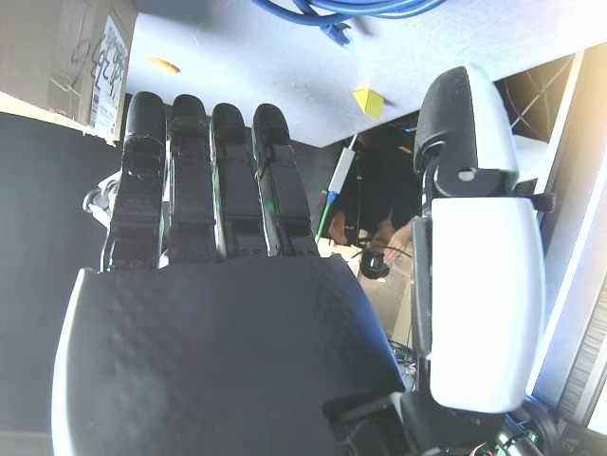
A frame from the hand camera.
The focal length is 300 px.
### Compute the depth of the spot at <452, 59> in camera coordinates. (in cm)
approximately 28.3 centimeters

